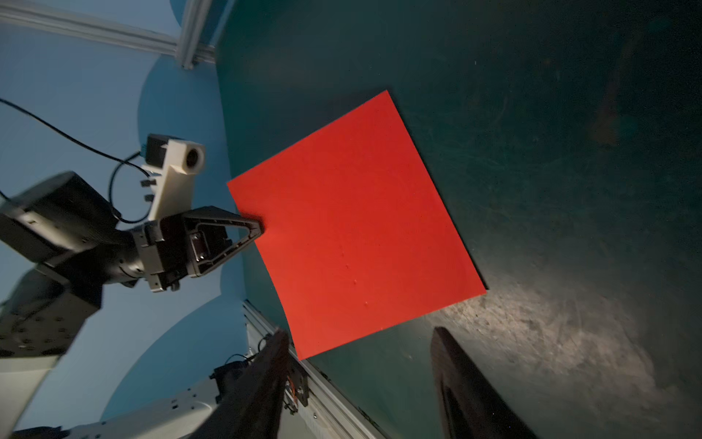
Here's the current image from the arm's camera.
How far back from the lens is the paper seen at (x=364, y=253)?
~0.248 metres
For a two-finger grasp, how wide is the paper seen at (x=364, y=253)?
~0.193 metres
